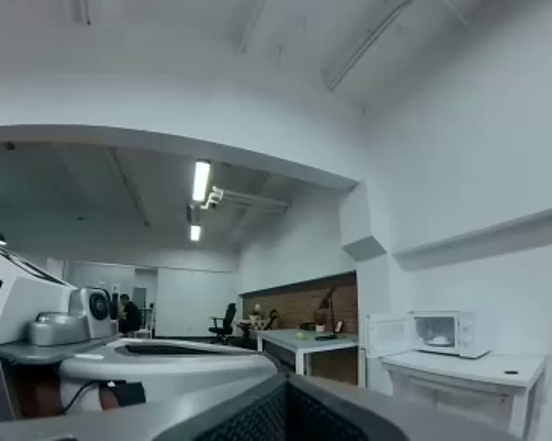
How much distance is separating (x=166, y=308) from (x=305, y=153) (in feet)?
19.012

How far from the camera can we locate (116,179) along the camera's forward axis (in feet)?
14.143

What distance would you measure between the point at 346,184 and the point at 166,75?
1.756 m

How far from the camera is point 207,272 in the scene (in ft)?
20.868

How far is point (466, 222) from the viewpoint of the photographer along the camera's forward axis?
1176 millimetres

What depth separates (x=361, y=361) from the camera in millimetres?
1666

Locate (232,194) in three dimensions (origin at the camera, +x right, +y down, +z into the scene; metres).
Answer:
(-0.713, -0.434, 3.820)

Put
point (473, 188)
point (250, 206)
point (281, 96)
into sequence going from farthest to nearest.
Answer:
1. point (250, 206)
2. point (281, 96)
3. point (473, 188)

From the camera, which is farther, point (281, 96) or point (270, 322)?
point (270, 322)

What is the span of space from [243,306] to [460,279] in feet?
19.197

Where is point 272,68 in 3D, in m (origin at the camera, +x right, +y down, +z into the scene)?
(-0.053, -1.470, 2.088)

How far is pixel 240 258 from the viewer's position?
266.66 inches

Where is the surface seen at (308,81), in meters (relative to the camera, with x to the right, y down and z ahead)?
(0.310, -1.440, 2.227)

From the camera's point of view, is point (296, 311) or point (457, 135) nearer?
point (457, 135)

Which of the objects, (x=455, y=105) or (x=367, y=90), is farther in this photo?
(x=367, y=90)

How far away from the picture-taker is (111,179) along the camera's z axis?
429.6 cm

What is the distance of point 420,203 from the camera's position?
154.7cm

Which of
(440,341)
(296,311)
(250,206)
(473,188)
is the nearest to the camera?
(440,341)

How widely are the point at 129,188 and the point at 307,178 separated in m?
4.219

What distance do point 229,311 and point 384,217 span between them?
16.327 ft

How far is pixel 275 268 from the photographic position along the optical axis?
4.220 metres

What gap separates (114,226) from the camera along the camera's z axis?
5.995 metres

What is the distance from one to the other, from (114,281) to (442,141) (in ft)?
24.389
